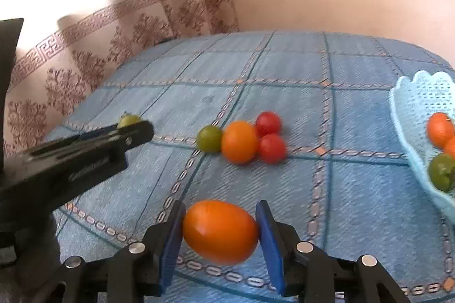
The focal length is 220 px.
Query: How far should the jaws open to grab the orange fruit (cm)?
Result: Close to 4.0 centimetres.
